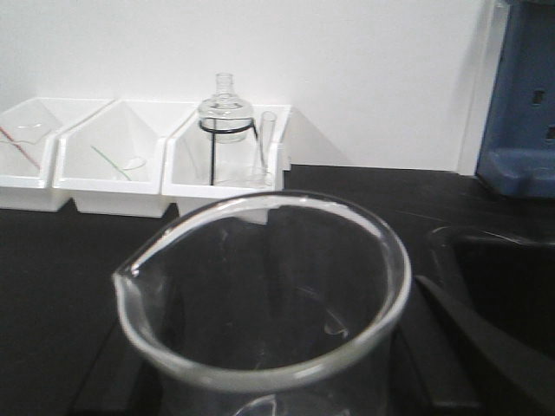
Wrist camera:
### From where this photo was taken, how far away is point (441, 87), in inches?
Approximately 27.2in.

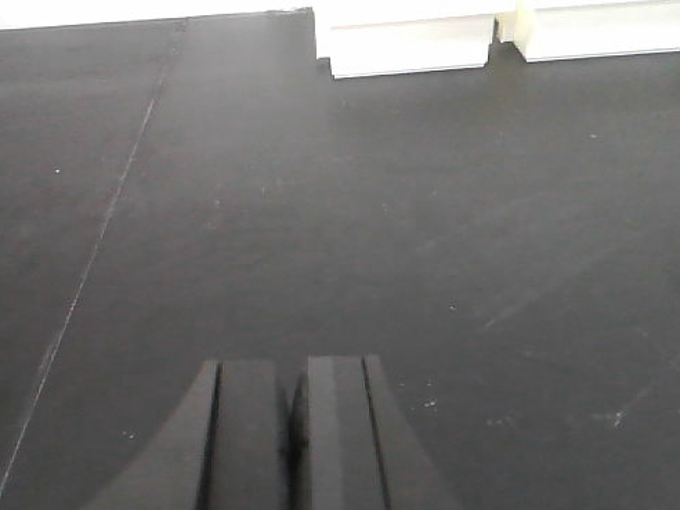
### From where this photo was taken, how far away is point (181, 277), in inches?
Approximately 14.5in.

